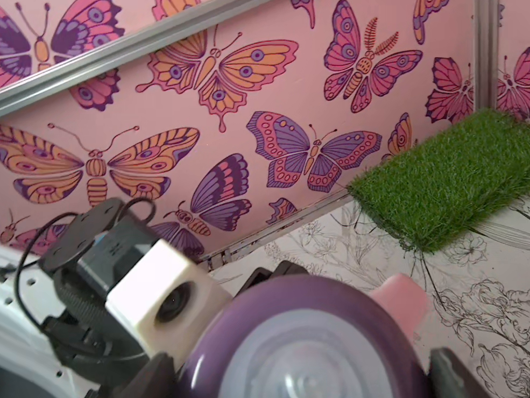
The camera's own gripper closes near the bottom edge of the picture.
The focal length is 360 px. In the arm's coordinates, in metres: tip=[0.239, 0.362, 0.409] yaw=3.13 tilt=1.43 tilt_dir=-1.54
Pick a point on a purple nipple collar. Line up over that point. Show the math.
Purple nipple collar: at (299, 388)
Going straight down, the gripper lands at: (303, 374)
Offset right in the image: about 0.001 m
Offset up in the image: about -0.007 m
Image right, in the arm's axes = (cos(yaw), sin(yaw)) = (cos(3.13), sin(3.13)) = (-1.000, 0.012)
Image up, in the arm's axes = (-sin(yaw), cos(yaw)) = (-0.012, -1.000)
Move = offset right * image right + offset up * image up = 0.001 * (-1.000, 0.012) + (-0.007) * (-0.012, -1.000) = (-0.001, 0.007) m
Goal = tip + move = (0.239, 0.362) + (-0.001, 0.007) = (0.238, 0.369) m
Distance to move = sqrt((-0.001)^2 + 0.007^2) = 0.007 m
Lined up before moving (within 0.02 m)? 0.007 < 0.02, so yes
